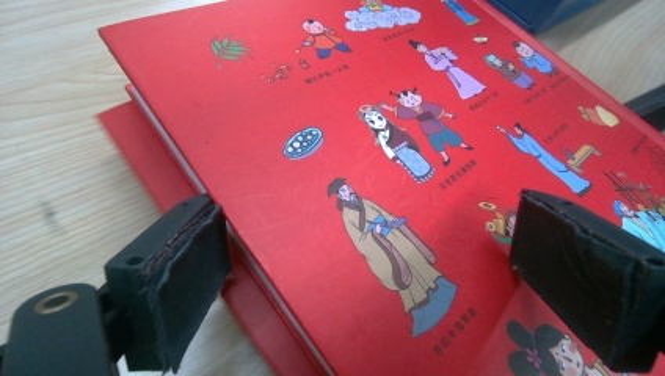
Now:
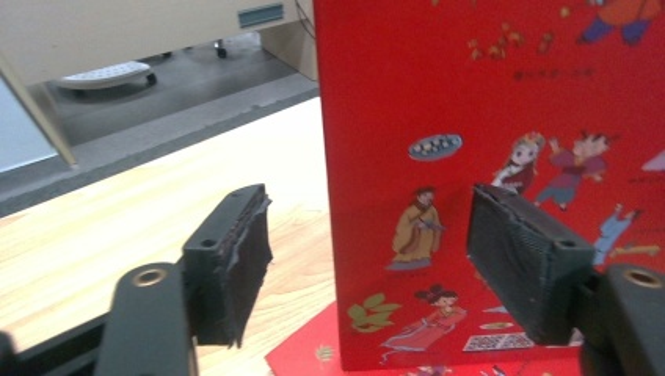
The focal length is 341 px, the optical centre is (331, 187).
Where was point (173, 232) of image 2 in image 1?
out of view
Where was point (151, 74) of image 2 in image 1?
out of view
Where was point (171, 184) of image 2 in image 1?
out of view
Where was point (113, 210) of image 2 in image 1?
out of view
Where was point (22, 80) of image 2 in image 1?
out of view
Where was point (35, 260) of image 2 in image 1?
out of view
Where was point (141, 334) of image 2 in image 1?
on the gripper
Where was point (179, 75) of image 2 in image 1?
out of view
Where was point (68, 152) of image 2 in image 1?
out of view
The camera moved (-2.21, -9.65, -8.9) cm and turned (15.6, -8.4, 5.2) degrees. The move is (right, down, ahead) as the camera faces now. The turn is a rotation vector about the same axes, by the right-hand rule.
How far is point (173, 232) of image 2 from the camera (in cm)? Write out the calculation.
In image 1: out of view, so can't triangulate
Depth ~ 32.4 cm
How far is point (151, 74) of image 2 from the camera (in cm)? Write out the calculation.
In image 1: out of view, so can't triangulate
Depth ~ 175.4 cm
